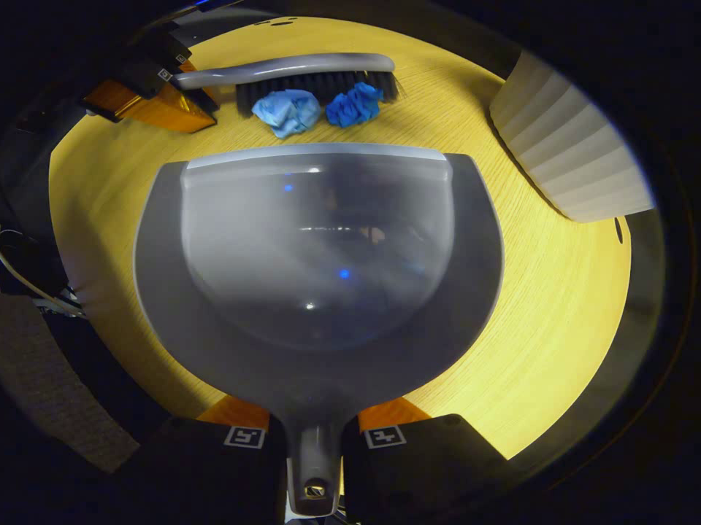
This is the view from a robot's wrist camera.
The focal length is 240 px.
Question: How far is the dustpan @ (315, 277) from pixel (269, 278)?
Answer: roughly 25mm

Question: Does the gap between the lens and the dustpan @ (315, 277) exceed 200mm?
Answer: no

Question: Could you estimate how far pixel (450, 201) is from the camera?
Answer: roughly 132mm

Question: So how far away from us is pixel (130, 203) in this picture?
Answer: roughly 112mm

